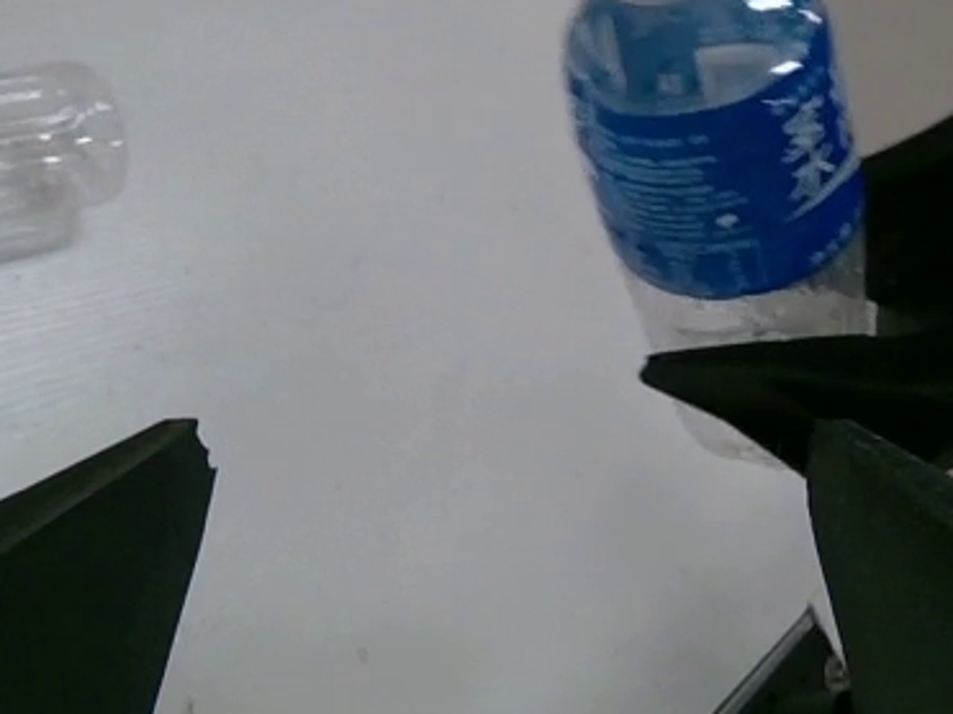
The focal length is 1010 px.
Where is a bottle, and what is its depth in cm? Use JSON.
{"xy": [707, 109], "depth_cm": 22.0}
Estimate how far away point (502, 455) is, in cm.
59.4
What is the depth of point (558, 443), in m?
0.629
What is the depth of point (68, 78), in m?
0.420
